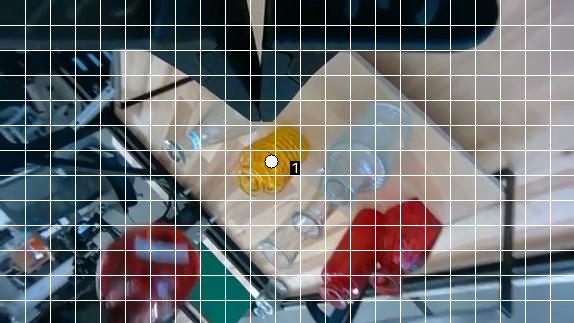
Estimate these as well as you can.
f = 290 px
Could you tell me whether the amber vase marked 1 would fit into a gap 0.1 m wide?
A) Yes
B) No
A
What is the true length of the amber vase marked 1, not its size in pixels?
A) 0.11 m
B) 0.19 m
A
